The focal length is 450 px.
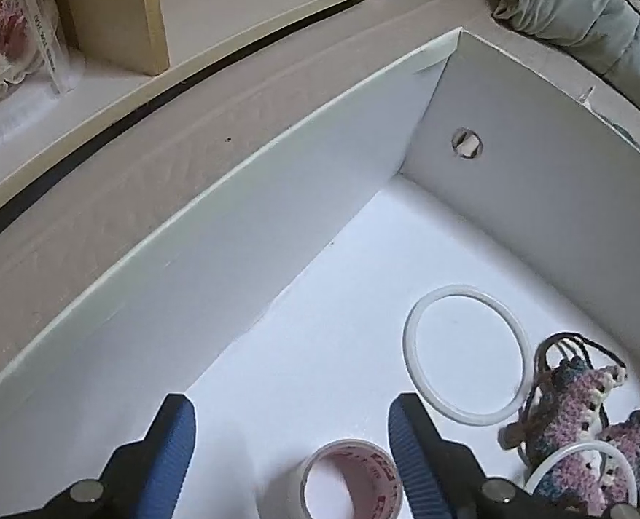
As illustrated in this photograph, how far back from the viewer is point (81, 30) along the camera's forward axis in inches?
13.02

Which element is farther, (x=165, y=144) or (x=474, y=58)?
(x=165, y=144)

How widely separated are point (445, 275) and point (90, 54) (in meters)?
0.361

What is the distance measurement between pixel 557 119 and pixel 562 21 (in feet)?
1.584

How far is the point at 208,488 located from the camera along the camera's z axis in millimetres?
168

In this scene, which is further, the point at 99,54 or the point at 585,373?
the point at 99,54

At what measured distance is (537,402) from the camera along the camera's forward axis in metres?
0.211

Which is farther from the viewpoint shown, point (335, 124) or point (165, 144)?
point (165, 144)

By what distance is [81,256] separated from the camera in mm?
252

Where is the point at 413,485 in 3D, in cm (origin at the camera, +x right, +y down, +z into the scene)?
(2.2, 5.0, 9.0)

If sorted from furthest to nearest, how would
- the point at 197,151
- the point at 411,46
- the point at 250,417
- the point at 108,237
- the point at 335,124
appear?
the point at 411,46 → the point at 197,151 → the point at 108,237 → the point at 250,417 → the point at 335,124

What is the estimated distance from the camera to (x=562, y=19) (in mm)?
524

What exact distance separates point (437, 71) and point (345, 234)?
0.350ft

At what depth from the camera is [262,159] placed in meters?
0.114

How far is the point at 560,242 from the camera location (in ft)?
0.822

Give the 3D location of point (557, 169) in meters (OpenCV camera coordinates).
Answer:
(0.136, -0.053, 0.227)

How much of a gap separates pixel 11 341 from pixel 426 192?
0.276 metres

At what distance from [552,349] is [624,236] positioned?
8.1cm

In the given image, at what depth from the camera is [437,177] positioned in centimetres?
28.1

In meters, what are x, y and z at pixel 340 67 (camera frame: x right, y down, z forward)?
(0.022, -0.188, 0.410)

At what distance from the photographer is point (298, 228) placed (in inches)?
7.20

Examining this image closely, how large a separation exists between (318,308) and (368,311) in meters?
0.027

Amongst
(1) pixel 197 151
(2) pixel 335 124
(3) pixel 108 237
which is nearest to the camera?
(2) pixel 335 124
